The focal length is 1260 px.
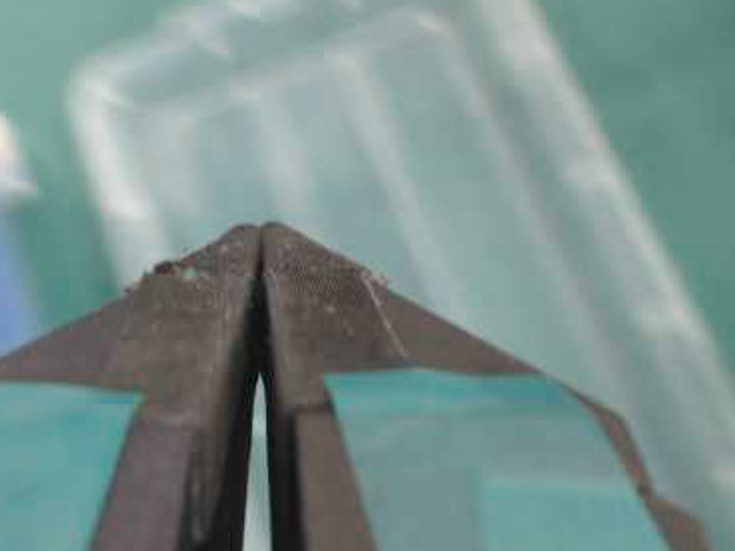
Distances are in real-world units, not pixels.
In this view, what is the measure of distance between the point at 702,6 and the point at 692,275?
0.390 feet

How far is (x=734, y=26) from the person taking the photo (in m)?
0.529

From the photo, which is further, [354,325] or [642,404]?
[642,404]

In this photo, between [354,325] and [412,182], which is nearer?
[354,325]

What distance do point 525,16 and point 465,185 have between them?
0.081m

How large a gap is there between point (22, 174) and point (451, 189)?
18.4 centimetres

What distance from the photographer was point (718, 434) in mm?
464

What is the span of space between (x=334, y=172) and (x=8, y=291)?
142 mm

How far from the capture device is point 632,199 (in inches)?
19.95

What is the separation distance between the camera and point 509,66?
53.0 cm

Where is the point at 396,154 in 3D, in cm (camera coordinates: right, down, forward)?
(1.2, -5.0, 52.4)

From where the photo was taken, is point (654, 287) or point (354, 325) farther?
point (654, 287)

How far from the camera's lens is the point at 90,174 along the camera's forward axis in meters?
0.539

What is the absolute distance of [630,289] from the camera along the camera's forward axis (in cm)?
49.0

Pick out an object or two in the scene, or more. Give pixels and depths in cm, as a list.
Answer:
- lid (418, 162): 52.1 cm

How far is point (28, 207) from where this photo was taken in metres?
0.537

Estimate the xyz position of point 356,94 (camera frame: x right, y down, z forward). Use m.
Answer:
(-0.004, -0.077, 0.535)

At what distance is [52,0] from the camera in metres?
0.572
